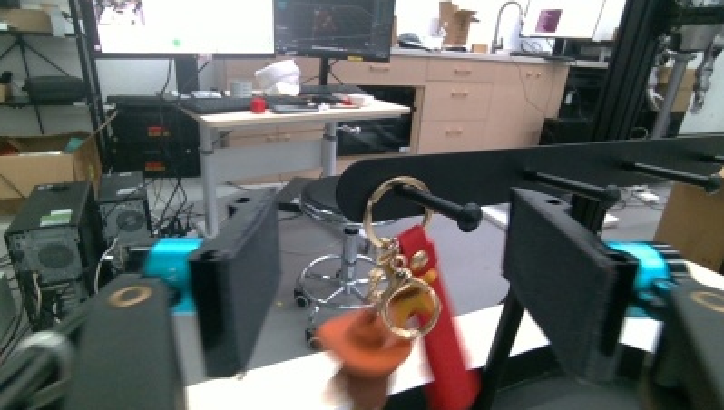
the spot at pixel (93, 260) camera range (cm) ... 120
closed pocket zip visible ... no
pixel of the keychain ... (398, 254)
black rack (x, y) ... (552, 167)
